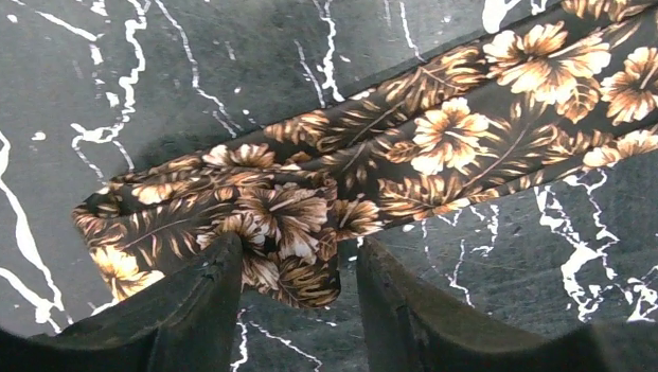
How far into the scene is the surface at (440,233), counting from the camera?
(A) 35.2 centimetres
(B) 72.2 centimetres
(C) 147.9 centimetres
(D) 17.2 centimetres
D
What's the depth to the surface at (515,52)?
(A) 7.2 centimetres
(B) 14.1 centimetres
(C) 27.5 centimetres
B
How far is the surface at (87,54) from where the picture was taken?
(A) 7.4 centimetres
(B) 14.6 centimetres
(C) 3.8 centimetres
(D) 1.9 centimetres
B
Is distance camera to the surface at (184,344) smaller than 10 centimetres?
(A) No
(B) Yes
B
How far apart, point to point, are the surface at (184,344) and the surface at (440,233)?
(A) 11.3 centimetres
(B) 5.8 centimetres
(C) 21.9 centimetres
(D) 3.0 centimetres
A
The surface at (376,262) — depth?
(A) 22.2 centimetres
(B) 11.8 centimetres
B
